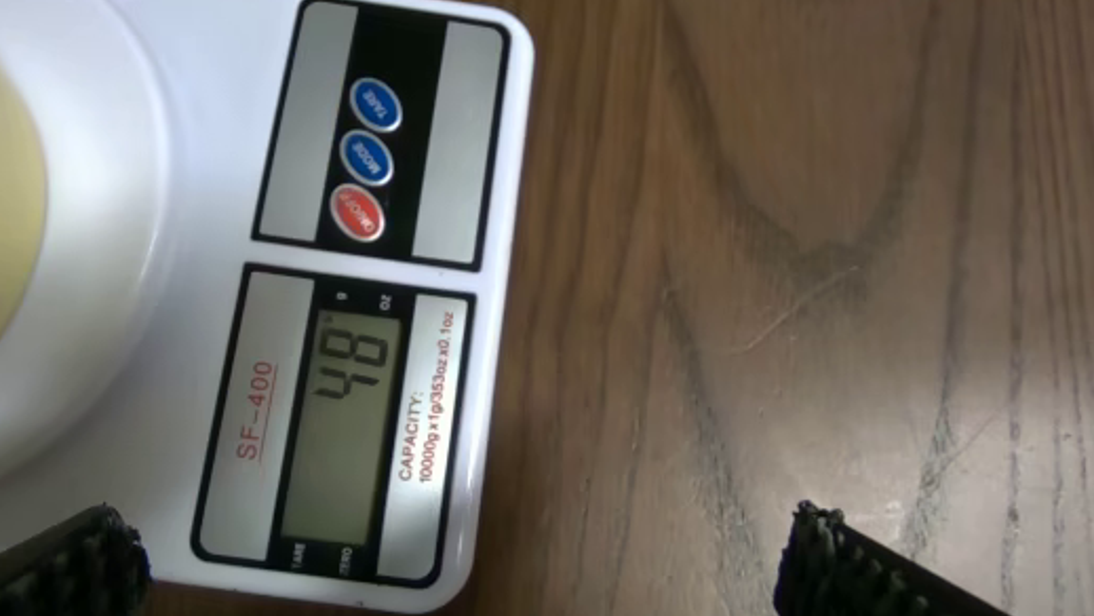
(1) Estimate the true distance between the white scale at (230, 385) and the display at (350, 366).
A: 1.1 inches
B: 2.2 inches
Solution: A
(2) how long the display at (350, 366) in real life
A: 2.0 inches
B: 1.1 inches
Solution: A
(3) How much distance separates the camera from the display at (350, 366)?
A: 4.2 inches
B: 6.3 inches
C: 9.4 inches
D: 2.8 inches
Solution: B
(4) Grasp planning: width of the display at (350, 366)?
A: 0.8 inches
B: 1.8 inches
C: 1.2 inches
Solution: A
